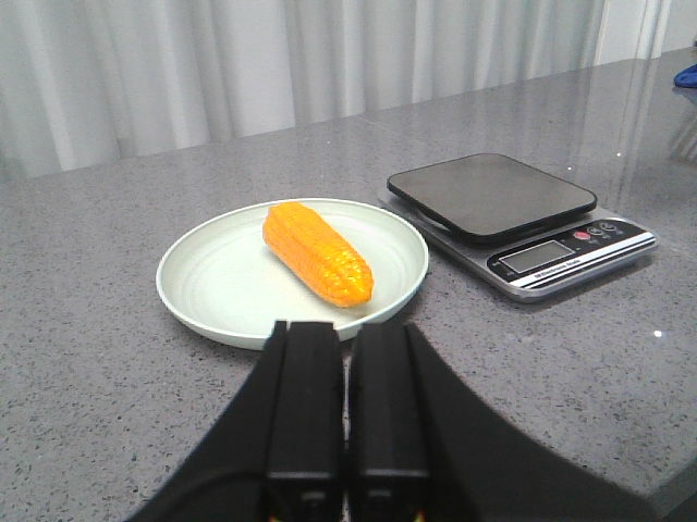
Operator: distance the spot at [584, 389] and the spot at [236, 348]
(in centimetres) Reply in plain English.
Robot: The distance is about 21.0 centimeters.
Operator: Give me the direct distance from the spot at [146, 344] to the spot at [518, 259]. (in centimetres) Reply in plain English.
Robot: Approximately 26.5 centimeters.
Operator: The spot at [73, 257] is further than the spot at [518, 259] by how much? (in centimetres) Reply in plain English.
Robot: Roughly 8.1 centimeters.
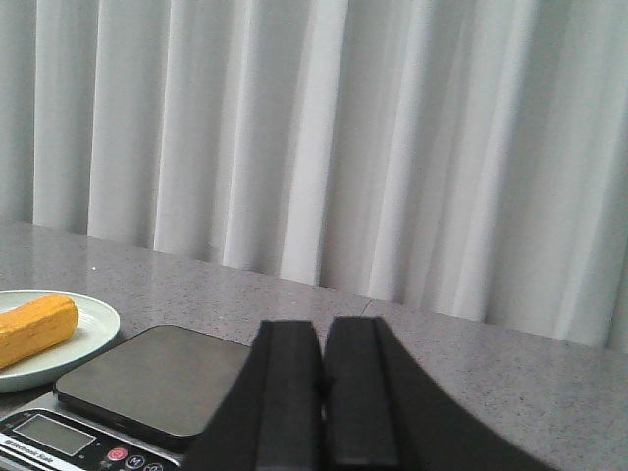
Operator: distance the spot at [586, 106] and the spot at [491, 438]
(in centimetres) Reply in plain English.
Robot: The distance is about 69.6 centimeters.
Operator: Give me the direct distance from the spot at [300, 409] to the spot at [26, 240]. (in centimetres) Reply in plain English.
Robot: Approximately 90.3 centimeters.
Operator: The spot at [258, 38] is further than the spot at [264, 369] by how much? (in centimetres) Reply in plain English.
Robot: Roughly 66.2 centimeters.
